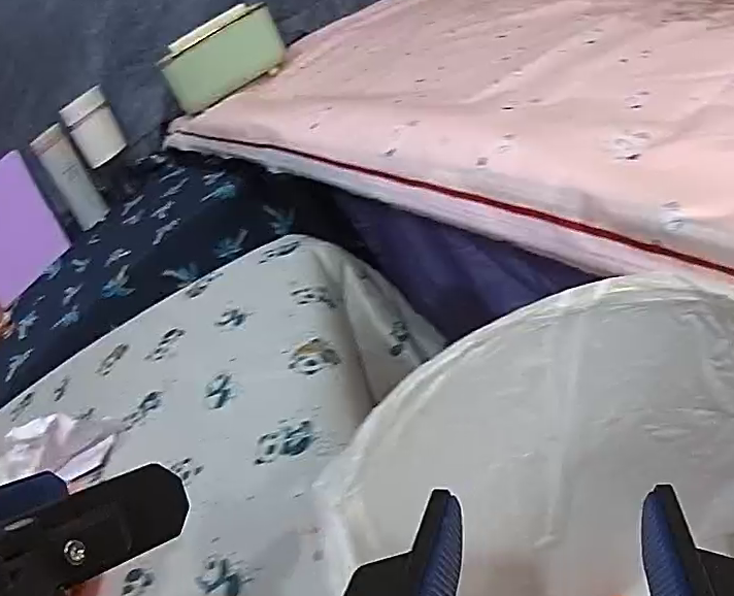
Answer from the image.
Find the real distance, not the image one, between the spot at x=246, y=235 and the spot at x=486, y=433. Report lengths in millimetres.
Estimated: 624 millimetres.
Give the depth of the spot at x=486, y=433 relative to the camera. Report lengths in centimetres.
Maybe 31.5 centimetres.
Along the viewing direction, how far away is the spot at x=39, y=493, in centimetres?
20.7 centimetres or so.
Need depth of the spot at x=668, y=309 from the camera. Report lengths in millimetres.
Maybe 279 millimetres.
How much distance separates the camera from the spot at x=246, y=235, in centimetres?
The camera is 87.5 centimetres from the spot at x=246, y=235.
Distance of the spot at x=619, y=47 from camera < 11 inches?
No.
